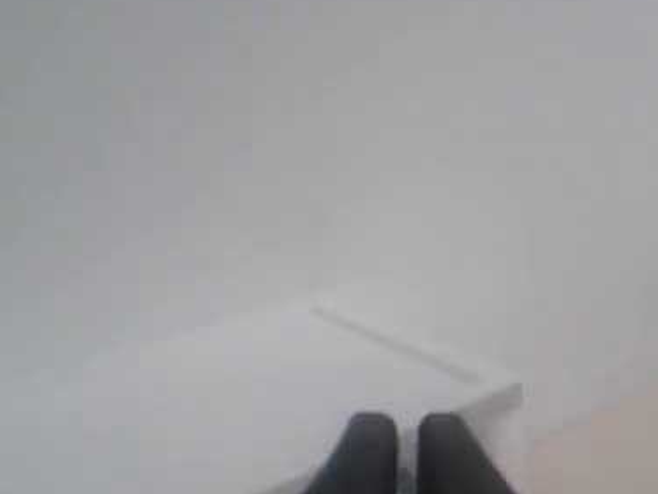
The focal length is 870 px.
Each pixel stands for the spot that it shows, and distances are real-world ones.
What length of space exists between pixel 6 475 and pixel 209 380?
14.6cm

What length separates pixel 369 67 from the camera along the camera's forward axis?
711 mm

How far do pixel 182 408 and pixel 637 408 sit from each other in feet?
1.99

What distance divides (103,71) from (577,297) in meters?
0.52

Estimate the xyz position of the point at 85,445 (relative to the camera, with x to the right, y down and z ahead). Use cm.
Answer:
(-14.4, 11.9, 53.7)

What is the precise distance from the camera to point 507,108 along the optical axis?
790mm

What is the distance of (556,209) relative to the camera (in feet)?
2.77

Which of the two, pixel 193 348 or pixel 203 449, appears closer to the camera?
pixel 203 449

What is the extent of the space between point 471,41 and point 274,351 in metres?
0.32

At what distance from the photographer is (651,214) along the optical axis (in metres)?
0.92

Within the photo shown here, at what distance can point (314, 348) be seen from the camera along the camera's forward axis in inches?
25.65

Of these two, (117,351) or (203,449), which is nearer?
(203,449)

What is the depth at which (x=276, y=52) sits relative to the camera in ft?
2.20

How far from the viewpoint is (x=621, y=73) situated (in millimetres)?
852

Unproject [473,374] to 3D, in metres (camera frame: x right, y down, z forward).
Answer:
(0.097, 0.086, 0.573)

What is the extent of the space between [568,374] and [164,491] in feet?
1.82

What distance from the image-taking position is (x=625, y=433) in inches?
36.33

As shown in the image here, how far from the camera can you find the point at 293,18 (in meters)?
0.67

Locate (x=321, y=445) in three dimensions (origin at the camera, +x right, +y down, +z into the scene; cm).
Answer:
(-0.4, 11.4, 49.9)

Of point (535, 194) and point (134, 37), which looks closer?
point (134, 37)

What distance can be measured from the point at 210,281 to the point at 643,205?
0.49 metres
